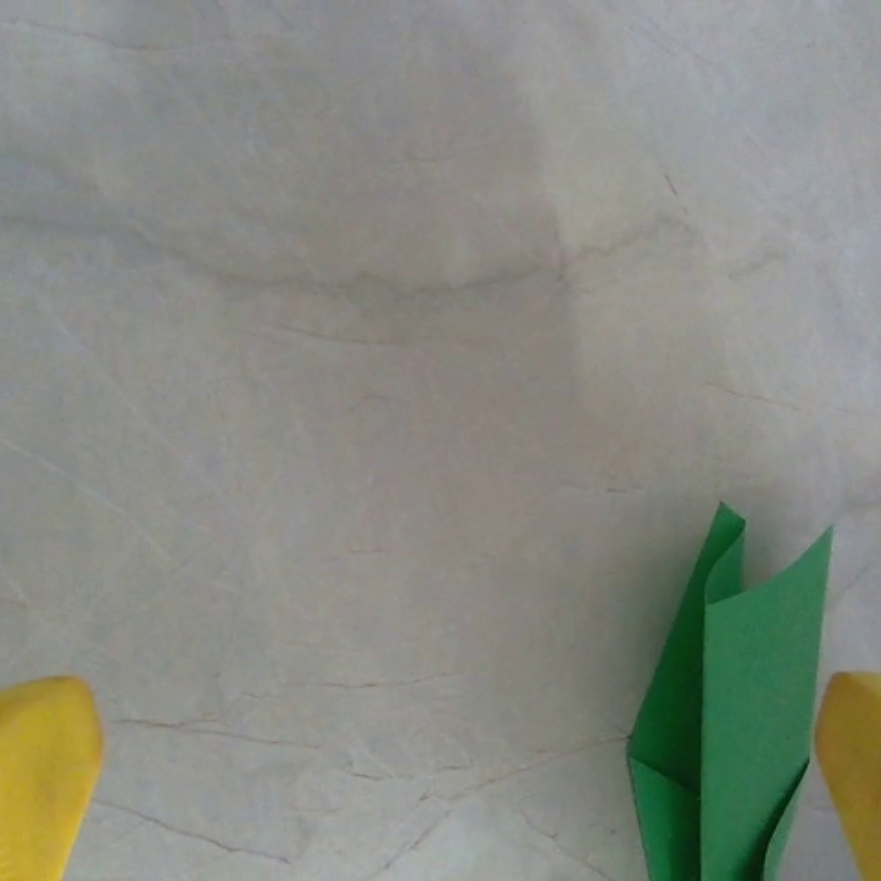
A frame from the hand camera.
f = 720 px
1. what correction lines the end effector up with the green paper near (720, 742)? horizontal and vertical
8.3 cm right, 10.8 cm down
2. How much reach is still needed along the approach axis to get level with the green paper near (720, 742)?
Around 9.0 cm
